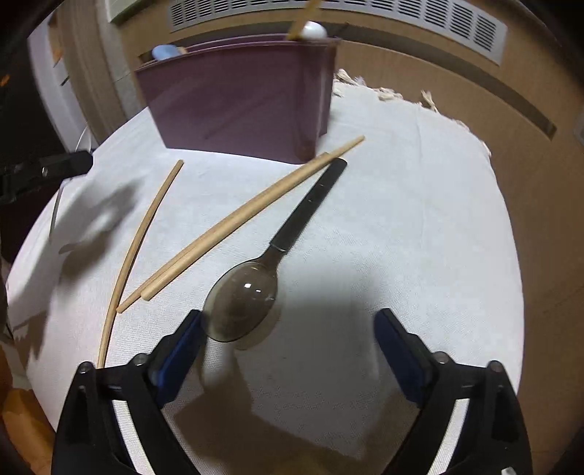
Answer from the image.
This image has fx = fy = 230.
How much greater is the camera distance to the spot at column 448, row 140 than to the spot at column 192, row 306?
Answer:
Roughly 3.8 inches.
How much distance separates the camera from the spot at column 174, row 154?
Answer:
7.9 inches or so.
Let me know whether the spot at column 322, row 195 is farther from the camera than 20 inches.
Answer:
nope
